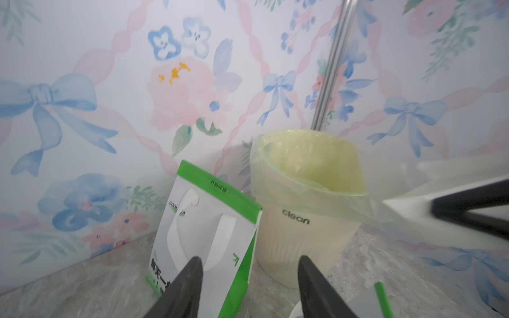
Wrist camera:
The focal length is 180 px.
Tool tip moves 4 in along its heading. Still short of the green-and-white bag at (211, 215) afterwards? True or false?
true
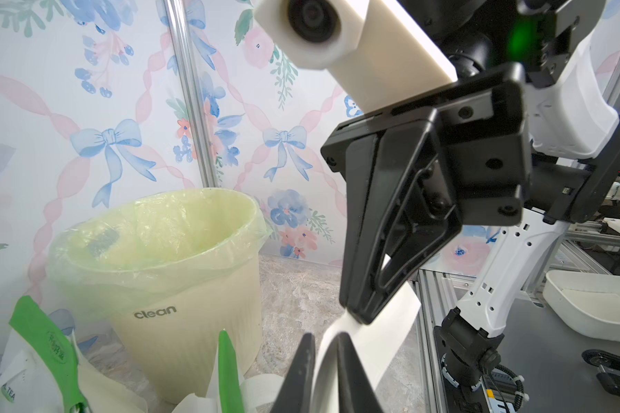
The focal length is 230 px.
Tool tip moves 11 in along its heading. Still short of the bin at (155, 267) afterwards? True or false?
false
